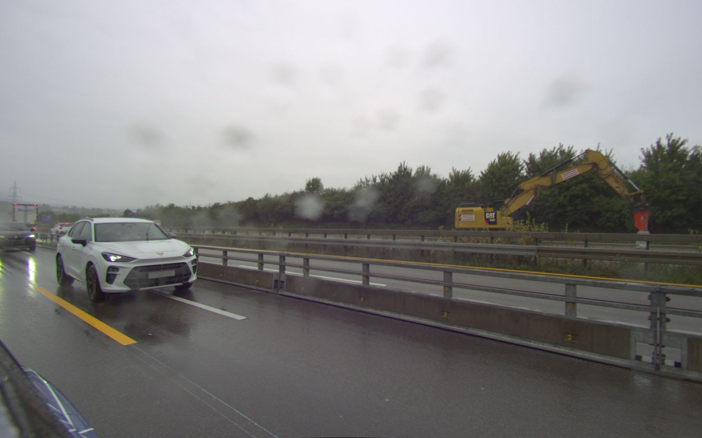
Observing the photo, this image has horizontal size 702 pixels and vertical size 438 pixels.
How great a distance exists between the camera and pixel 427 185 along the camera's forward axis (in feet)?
138

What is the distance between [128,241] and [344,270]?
5819 millimetres

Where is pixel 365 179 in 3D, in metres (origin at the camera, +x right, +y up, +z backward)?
(2.72, 4.93, -48.72)

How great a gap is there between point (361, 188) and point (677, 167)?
3124cm

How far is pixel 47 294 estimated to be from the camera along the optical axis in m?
7.80

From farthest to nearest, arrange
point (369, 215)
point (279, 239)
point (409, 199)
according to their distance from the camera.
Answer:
point (369, 215) > point (409, 199) > point (279, 239)

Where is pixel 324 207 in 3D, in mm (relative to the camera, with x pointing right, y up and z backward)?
(-2998, 1478, -52212)

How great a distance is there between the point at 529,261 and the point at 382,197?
3373 cm

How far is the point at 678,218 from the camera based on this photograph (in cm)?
2716

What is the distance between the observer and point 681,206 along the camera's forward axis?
26.9 metres

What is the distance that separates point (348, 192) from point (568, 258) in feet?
147

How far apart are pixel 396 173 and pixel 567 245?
34.2 m

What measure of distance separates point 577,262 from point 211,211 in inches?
3063

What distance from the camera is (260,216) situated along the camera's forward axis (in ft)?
200

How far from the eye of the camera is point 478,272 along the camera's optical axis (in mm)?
10342

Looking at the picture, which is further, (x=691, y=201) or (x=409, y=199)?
(x=409, y=199)

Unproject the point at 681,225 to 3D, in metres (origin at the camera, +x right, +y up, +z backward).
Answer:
(24.70, -0.52, -26.79)

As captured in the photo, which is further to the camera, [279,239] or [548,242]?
[279,239]

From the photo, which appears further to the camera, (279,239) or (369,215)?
(369,215)

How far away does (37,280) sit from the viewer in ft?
31.5

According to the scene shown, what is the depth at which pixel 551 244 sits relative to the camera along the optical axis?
11056 millimetres

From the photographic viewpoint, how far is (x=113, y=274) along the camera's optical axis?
697 centimetres

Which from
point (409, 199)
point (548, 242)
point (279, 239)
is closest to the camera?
point (548, 242)
